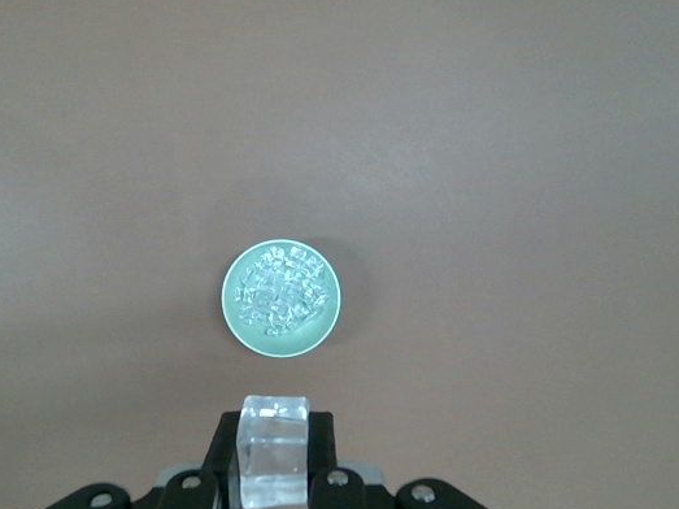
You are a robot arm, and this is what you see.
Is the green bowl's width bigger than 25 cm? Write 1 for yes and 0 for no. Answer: 0
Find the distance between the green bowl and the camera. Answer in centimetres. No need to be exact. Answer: Around 59 cm.
